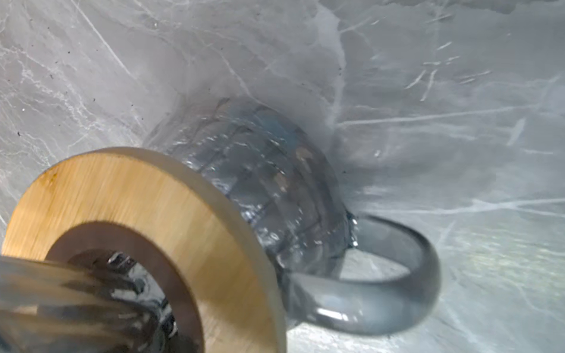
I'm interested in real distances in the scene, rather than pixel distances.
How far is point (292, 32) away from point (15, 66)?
0.19 m

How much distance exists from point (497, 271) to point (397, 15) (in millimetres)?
108

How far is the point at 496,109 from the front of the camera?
192 mm

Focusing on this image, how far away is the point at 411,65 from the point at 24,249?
17.2 cm

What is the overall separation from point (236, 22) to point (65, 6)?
11.3cm

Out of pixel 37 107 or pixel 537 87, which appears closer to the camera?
pixel 537 87

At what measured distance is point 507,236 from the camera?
0.662 feet

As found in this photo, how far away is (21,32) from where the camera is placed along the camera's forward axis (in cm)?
22.4

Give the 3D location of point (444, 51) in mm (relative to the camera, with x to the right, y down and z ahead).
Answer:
(63, -50, 191)

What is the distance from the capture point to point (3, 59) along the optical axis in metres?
0.23

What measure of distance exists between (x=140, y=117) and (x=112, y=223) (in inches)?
4.73

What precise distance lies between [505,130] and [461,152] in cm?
1.7

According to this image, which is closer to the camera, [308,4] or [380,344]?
[308,4]

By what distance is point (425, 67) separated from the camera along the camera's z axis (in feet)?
0.63

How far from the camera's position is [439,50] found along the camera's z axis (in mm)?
191

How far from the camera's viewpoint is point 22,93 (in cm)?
23.3

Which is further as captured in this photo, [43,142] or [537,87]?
[43,142]

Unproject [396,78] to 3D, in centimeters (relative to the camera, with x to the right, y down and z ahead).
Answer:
(4.7, -4.1, 19.5)

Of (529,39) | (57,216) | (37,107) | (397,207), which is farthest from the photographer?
(37,107)

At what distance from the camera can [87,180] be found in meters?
0.12

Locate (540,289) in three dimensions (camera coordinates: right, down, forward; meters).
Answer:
(0.096, 0.040, 0.204)

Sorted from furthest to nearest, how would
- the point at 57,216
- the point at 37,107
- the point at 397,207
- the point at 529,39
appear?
1. the point at 37,107
2. the point at 397,207
3. the point at 529,39
4. the point at 57,216

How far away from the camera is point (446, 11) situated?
0.614ft
